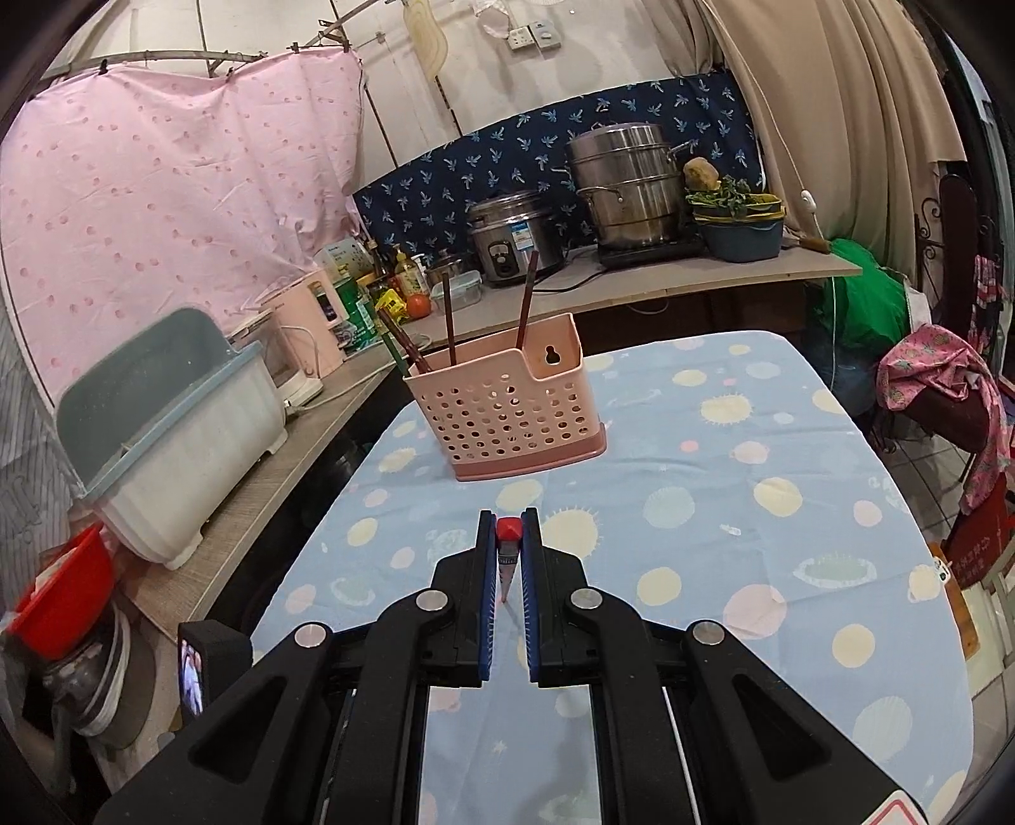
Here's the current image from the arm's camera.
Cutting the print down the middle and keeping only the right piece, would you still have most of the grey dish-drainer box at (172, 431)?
no
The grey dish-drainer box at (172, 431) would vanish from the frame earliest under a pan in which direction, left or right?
right
